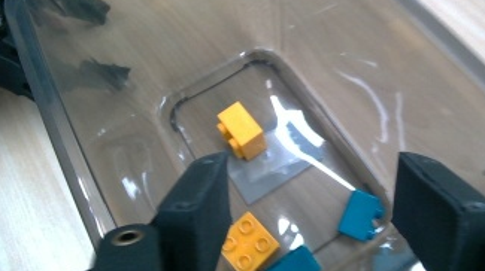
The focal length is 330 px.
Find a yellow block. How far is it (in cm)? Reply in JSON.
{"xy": [249, 246], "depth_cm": 21.0}
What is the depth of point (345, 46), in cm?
29.3
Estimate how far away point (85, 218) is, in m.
0.117
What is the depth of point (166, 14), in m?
0.318
